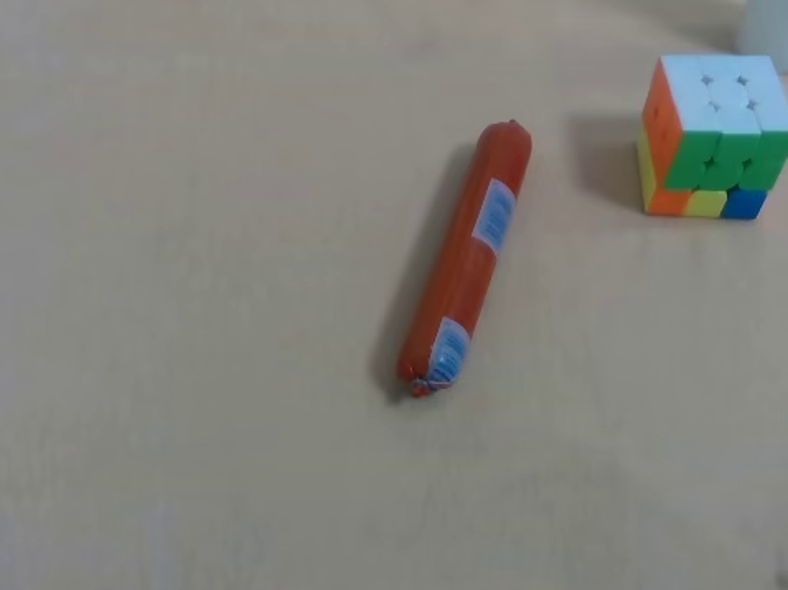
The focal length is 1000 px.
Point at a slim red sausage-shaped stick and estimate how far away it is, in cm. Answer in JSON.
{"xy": [434, 353], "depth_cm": 41.7}
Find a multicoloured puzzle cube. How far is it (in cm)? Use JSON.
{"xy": [719, 134], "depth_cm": 45.5}
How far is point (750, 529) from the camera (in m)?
0.40
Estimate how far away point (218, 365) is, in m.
0.44
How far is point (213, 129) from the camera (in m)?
0.52
